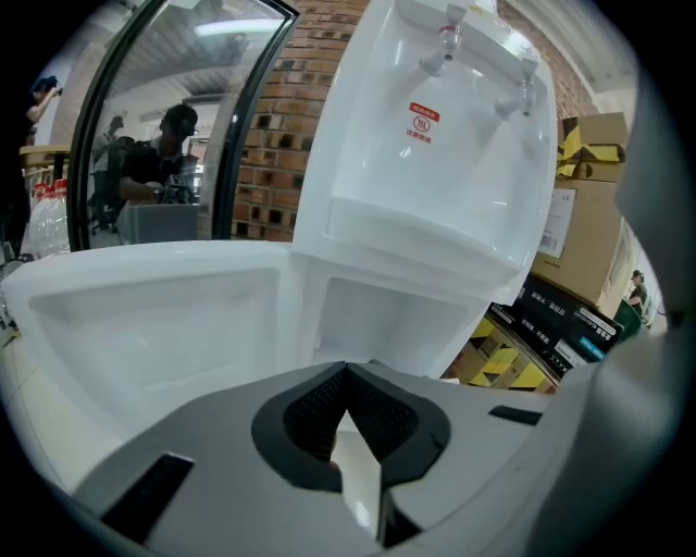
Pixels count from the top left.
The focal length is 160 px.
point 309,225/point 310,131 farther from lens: Point 310,131
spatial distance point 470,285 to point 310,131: 49.3 cm
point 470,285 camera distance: 16.1 cm
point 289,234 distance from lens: 45.4 cm
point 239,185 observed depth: 39.4 cm
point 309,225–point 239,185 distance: 44.0 cm
